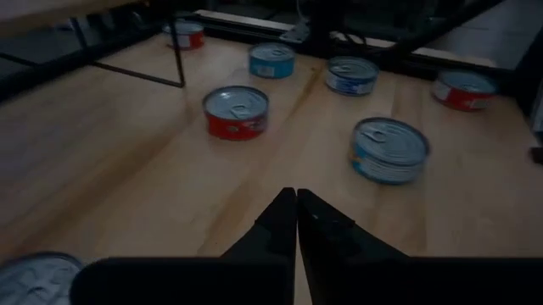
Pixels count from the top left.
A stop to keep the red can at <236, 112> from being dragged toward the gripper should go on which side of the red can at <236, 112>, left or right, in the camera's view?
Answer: right
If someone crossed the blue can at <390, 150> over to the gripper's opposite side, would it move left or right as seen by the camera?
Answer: left
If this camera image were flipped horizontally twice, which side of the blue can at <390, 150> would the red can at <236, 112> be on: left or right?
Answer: left
